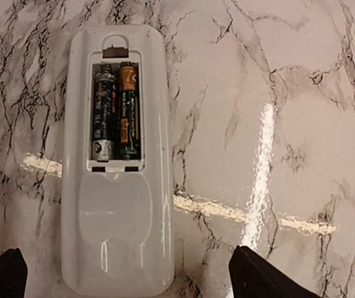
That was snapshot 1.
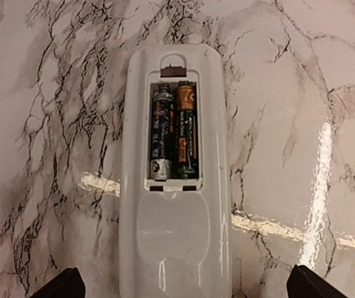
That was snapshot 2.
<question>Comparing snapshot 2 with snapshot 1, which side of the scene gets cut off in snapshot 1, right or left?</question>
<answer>Left</answer>
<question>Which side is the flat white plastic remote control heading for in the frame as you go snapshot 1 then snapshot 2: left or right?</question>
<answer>Right</answer>
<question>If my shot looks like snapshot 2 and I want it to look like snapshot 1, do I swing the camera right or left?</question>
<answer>Right</answer>
